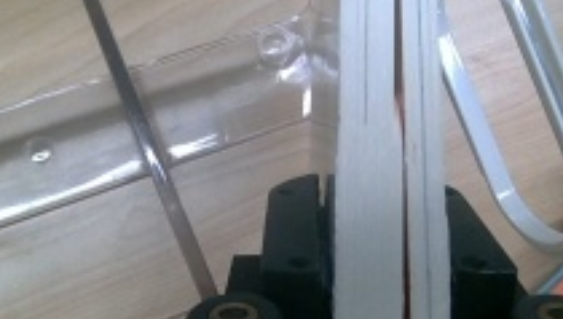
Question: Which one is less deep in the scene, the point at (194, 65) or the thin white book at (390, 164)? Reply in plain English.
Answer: Of the point at (194, 65) and the thin white book at (390, 164), the one in front from the camera's view is the thin white book at (390, 164).

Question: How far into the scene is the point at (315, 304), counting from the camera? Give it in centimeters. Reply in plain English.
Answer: The distance between the camera and the point at (315, 304) comes out to 7.9 centimeters.

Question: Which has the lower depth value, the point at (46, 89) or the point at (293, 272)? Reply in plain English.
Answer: In the comparison between the point at (46, 89) and the point at (293, 272), the closer to the camera is the point at (293, 272).

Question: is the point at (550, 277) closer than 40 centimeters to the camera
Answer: Yep

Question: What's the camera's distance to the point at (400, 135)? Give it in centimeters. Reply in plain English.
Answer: The point at (400, 135) is at a depth of 8.2 centimeters.

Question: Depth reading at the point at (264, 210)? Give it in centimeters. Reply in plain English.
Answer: Measured from the camera, the point at (264, 210) is 23.5 centimeters away.

